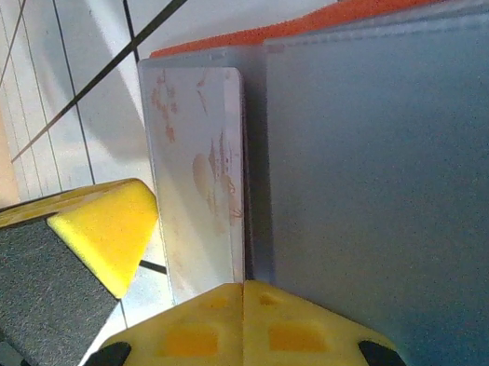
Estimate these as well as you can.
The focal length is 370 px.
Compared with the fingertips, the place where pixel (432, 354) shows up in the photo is lower.
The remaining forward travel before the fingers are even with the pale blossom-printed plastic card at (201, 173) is 0.028 m.
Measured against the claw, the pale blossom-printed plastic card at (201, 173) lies left.
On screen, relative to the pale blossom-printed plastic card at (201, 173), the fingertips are lower.
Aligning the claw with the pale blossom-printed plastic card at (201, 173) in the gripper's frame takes 0.012 m to the left and 0.022 m up.
